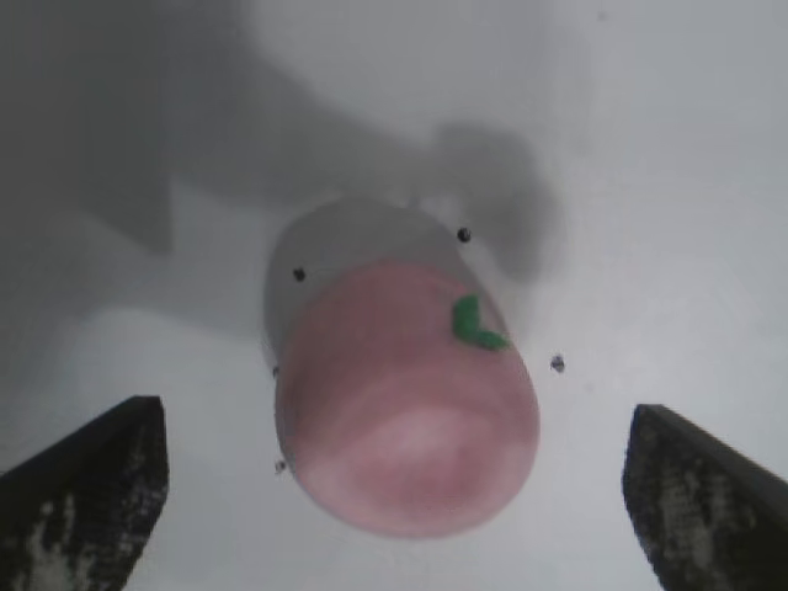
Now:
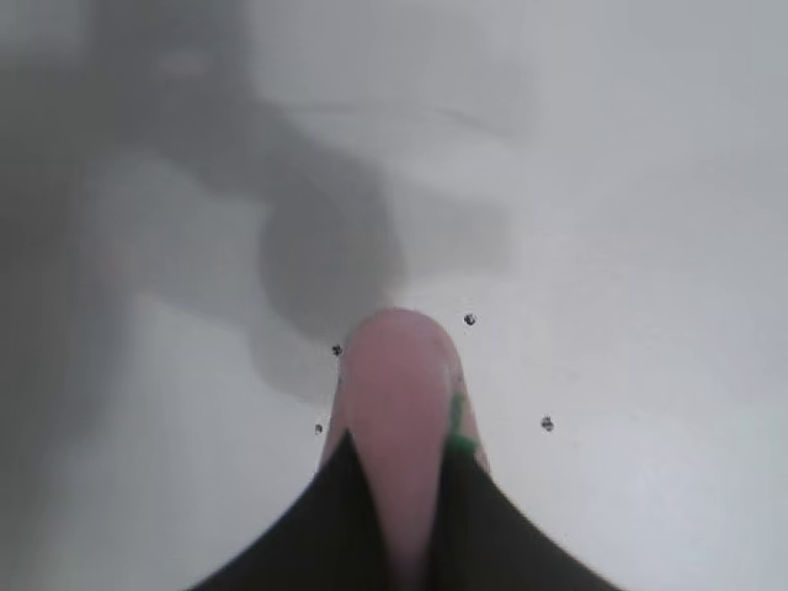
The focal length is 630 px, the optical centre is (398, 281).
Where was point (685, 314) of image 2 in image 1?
[752, 238]
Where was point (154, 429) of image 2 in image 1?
[67, 392]
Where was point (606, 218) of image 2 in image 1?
[654, 108]
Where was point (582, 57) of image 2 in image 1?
out of view
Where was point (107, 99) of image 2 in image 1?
out of view
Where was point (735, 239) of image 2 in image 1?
out of view
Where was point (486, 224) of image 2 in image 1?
[490, 120]
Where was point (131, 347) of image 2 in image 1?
[26, 291]
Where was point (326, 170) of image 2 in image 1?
[269, 45]
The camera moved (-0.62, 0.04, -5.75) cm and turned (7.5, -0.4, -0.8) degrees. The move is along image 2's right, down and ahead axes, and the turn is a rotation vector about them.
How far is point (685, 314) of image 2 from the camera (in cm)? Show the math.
In image 1: (752, 238)
Lens distortion: small
With the camera's turn undone = (752, 238) rotated by (-7.5, 0.4, 0.8) degrees = (758, 326)
Shift in x = 758 - 685 = 73 px
Pixels from centre = 758 - 398 = 360 px
Depth = (focal length * move right - pixels from centre * move ahead) / shift = (630 * (-0.62) - 360 * (-5.75)) / 73 = (-390.6 - (-2070)) / 73 = 1679.4 / 73 = 23.0 cm
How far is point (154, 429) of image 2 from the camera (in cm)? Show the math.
In image 1: (67, 392)
Lens distortion: small
With the camera's turn undone = (67, 392) rotated by (-7.5, 0.4, 0.8) degrees = (60, 474)
Shift in x = 60 - 154 = -94 px
Pixels from centre = 60 - 398 = -338 px
Depth = (focal length * move right - pixels from centre * move ahead) / shift = (630 * (-0.62) - (-338) * (-5.75)) / (-94) = (-390.6 - 1943.5) / (-94) = -2334.1 / (-94) = 24.8 cm
